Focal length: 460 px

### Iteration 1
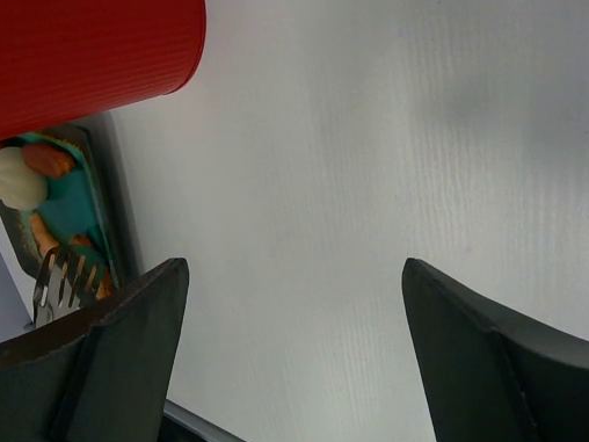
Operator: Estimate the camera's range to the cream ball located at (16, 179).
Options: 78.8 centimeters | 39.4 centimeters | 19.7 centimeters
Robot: 39.4 centimeters
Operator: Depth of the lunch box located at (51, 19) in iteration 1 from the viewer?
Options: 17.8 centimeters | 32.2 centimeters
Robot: 17.8 centimeters

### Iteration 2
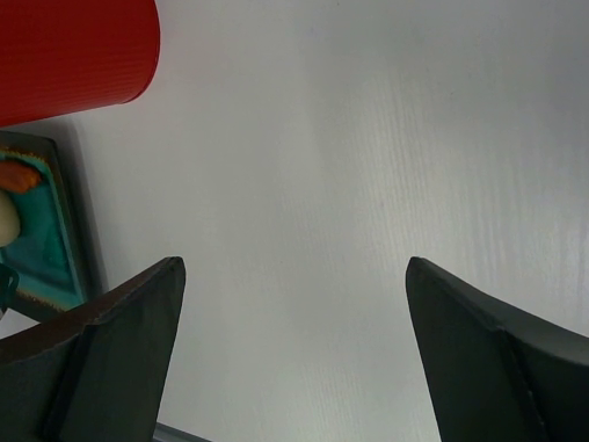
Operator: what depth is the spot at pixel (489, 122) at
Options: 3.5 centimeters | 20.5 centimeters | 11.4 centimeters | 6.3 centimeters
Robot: 20.5 centimeters
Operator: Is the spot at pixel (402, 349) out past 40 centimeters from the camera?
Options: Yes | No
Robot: No
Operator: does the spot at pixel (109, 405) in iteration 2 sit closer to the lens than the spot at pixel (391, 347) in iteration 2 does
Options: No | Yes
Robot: Yes

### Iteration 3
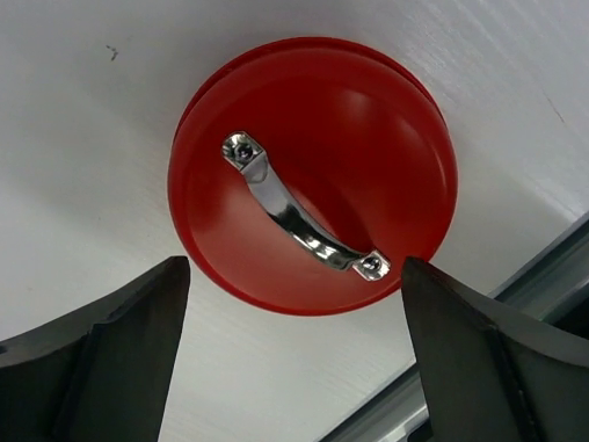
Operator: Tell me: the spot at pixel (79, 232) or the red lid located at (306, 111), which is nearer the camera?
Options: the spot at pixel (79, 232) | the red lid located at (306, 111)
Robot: the red lid located at (306, 111)
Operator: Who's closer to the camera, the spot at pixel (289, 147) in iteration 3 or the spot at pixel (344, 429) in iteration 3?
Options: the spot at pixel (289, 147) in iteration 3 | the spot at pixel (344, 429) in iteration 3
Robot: the spot at pixel (289, 147) in iteration 3

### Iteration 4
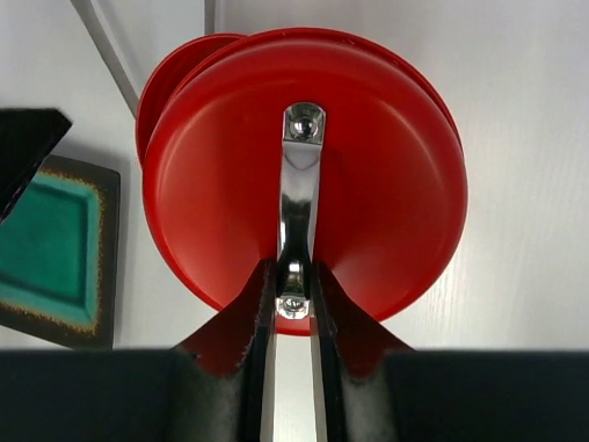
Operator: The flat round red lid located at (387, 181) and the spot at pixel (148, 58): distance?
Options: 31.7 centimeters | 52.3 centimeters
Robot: 31.7 centimeters
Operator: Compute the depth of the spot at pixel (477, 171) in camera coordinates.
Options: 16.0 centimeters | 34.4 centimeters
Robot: 34.4 centimeters
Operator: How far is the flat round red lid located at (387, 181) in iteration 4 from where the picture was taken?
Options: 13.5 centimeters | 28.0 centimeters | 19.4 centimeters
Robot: 13.5 centimeters
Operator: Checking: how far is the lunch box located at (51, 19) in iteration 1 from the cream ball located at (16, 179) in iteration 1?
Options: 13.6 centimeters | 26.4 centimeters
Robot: 26.4 centimeters
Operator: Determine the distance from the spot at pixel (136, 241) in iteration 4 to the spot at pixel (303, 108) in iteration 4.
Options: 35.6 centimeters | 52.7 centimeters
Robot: 35.6 centimeters
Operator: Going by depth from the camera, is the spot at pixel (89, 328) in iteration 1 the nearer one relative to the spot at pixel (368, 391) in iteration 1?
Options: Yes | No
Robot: Yes
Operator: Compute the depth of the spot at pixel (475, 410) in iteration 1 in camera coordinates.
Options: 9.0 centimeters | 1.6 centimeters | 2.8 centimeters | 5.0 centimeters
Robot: 9.0 centimeters
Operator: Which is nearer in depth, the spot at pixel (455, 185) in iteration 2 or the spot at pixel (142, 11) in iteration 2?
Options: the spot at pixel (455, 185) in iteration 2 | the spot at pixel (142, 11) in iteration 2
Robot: the spot at pixel (455, 185) in iteration 2
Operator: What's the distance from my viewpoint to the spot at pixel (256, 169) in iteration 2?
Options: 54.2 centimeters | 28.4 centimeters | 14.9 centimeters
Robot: 28.4 centimeters
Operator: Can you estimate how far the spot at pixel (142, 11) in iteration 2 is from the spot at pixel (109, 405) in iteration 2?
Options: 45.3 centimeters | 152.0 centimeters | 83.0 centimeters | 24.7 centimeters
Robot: 24.7 centimeters
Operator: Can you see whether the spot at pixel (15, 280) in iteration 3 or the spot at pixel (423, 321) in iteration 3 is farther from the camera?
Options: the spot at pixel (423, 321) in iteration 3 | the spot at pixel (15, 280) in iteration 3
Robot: the spot at pixel (15, 280) in iteration 3
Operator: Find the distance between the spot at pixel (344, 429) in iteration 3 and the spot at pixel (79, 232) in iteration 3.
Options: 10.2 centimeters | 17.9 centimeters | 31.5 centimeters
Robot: 17.9 centimeters
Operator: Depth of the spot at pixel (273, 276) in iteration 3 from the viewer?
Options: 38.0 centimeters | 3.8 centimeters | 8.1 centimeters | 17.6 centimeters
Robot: 17.6 centimeters
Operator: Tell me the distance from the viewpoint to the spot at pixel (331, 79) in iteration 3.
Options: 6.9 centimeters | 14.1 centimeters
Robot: 14.1 centimeters
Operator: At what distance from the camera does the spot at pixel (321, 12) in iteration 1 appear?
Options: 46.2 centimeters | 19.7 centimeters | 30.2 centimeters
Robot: 19.7 centimeters
